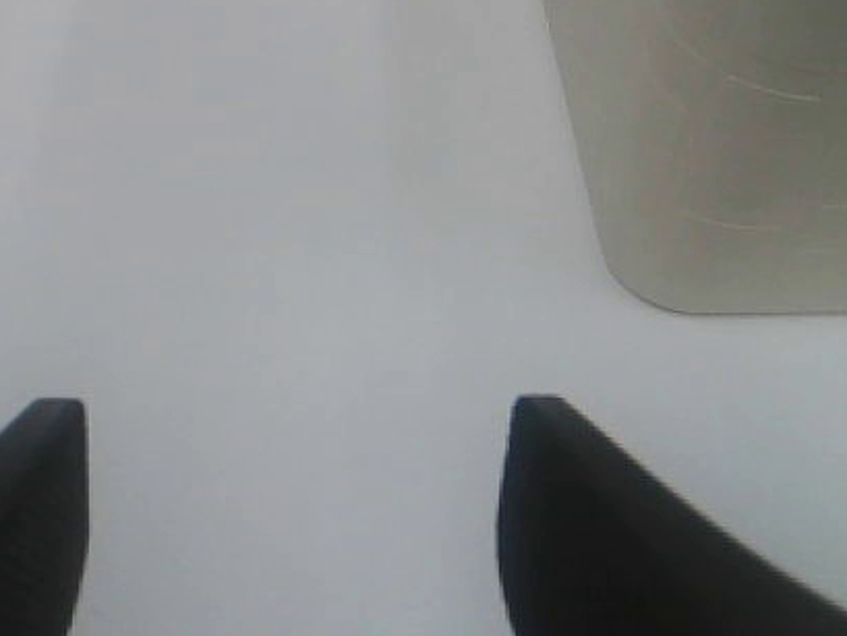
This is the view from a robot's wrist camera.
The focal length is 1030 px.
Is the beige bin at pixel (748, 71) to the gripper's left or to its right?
right
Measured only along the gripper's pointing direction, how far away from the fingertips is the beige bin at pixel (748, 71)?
~20.1 cm
